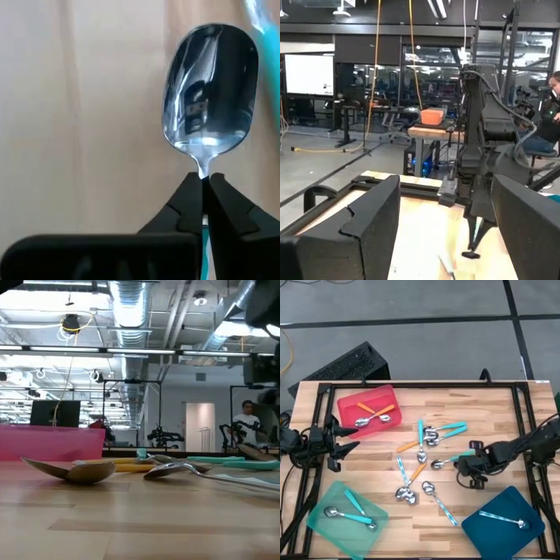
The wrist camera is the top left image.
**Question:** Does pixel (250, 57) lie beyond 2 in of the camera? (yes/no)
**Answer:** Yes

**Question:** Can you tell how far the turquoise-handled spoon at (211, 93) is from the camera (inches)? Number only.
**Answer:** 4.0

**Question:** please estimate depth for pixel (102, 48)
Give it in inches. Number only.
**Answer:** 4.6

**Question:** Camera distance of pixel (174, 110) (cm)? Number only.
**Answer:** 10.7

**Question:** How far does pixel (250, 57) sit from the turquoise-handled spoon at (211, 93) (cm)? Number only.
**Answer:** 2.4

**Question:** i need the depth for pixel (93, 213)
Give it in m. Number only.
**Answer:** 0.121

